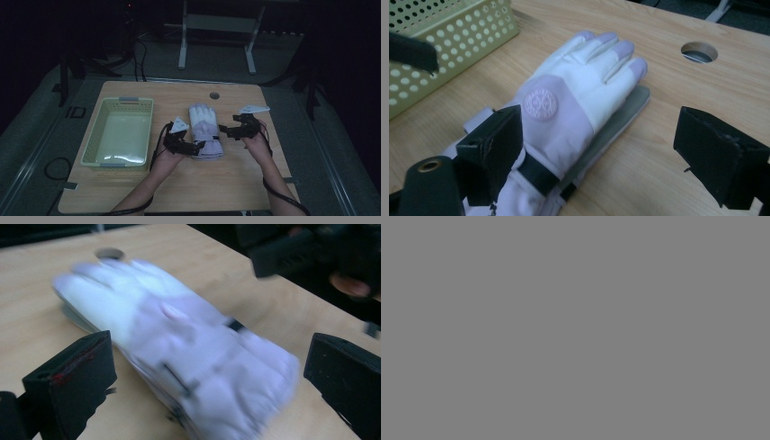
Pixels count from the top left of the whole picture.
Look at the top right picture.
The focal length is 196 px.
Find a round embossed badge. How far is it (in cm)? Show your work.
Pixel: (541, 103)
Edge pixels: (523, 103), (556, 103)
Size in pixels = 556 - 523 = 33 px
Actual size ≈ 2.9 cm
Distance from the camera = focal length × actual size / size in pixels = 196 × 2.9 / 33 = 17.2 cm
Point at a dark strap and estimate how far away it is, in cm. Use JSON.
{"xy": [535, 173], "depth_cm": 14.2}
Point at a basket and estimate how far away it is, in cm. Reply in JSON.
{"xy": [456, 41], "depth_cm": 28.8}
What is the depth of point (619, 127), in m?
0.213
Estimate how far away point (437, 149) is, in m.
0.241
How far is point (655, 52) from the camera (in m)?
0.301
